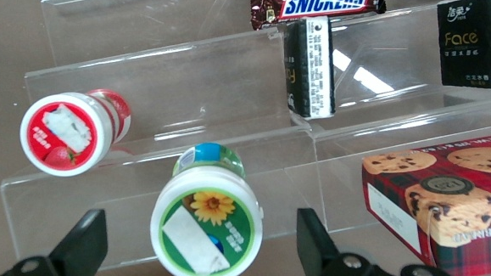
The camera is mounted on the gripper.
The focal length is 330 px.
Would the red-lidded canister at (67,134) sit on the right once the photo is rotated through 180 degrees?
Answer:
yes
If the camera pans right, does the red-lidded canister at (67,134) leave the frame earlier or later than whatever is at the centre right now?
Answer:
earlier
